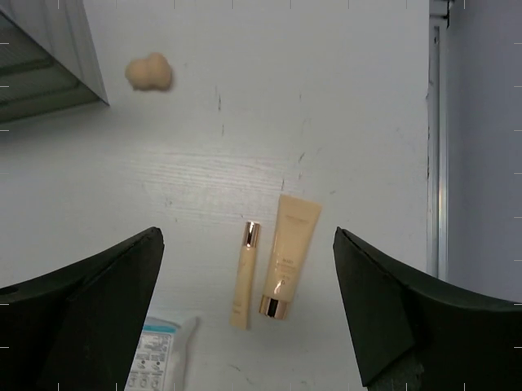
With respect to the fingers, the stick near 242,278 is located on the left.
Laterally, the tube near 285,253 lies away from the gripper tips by 3.4cm to the right.
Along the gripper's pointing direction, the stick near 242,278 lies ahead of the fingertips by 8.8cm.
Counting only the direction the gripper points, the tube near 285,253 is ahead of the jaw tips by 10.7cm.
